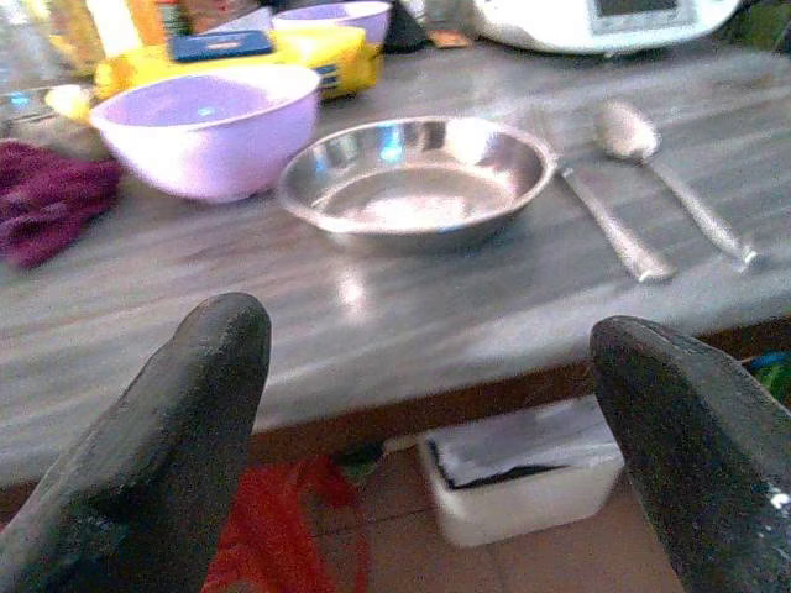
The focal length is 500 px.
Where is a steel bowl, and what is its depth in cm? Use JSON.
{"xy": [414, 178], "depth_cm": 32.9}
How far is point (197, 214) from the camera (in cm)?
32.8
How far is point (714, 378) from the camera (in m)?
0.070
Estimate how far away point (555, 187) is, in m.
0.317
